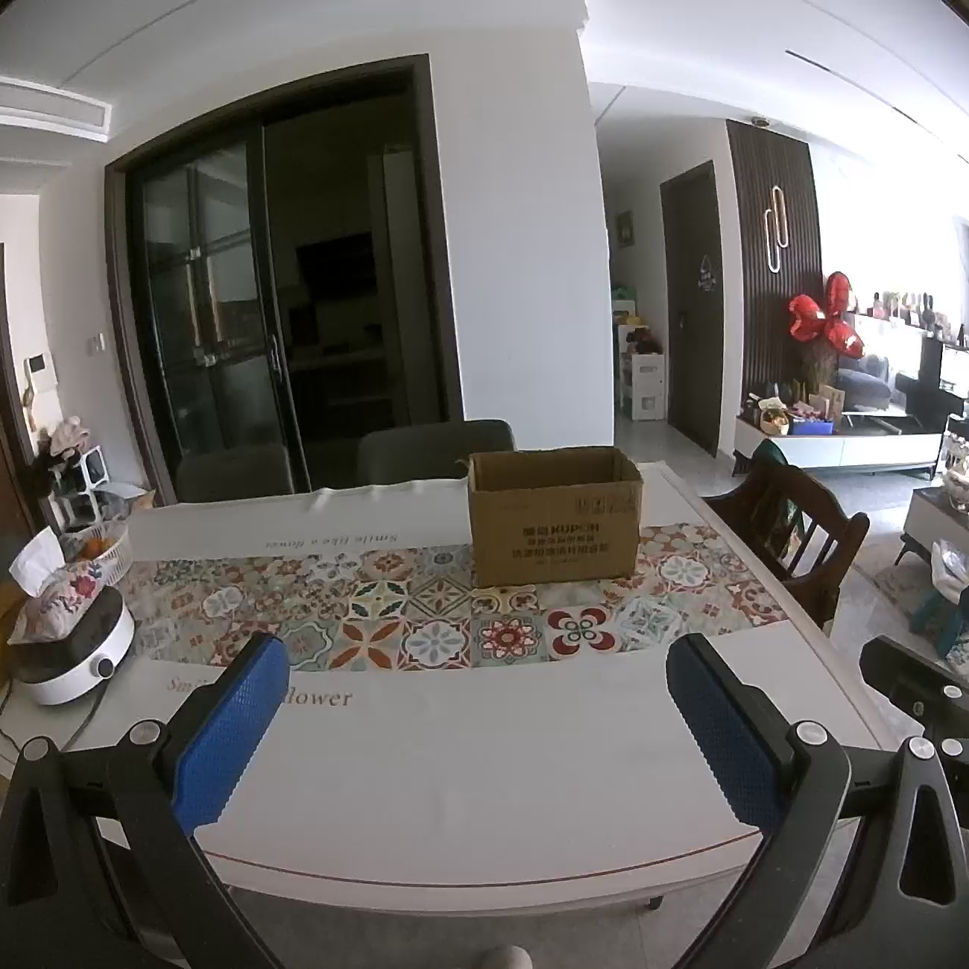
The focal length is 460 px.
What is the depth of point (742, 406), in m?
2.465
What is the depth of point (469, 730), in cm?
42.5
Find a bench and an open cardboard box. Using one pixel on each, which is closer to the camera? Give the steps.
Bench: pixel (468, 782), depth ≈ 36.7 cm
Open cardboard box: pixel (554, 517), depth ≈ 59.0 cm
Compare the depths: 36.7 < 59.0
Closer to the camera: bench
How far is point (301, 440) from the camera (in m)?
1.939
